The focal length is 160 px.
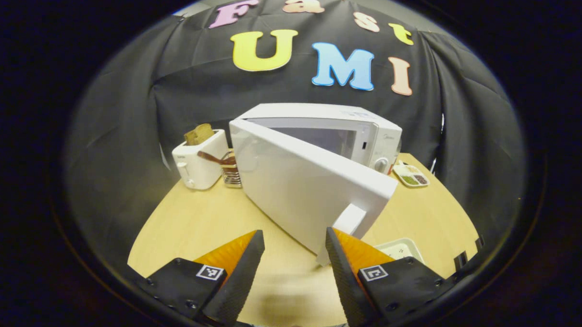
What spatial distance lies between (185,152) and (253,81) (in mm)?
548

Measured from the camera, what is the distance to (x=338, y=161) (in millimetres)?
174

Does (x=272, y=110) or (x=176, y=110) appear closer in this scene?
(x=272, y=110)

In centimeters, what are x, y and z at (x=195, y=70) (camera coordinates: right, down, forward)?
(-53.1, -58.8, 56.5)

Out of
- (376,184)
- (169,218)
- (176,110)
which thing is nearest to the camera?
(376,184)

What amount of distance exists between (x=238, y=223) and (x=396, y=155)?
595 millimetres

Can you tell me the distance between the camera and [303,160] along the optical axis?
197 millimetres

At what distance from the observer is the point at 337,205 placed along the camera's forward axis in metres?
0.178

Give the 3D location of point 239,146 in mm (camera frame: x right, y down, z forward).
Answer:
(-124, -47, 350)

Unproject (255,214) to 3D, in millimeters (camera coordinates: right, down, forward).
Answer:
(-103, 168, 417)

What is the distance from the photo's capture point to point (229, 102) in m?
0.718

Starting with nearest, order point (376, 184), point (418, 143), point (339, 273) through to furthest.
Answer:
1. point (339, 273)
2. point (376, 184)
3. point (418, 143)

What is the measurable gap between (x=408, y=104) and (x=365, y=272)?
115.0 cm

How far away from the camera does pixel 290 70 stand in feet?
2.262

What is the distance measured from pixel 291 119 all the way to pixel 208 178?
0.373 metres

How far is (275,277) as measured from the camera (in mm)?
240

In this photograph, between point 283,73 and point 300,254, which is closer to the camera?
point 300,254

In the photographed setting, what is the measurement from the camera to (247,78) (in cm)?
67.4

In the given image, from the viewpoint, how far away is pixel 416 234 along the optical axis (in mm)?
294

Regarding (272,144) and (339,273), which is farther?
(272,144)

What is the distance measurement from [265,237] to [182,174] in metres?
0.382

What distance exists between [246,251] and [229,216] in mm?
353

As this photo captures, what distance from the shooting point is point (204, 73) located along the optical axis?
59.4cm
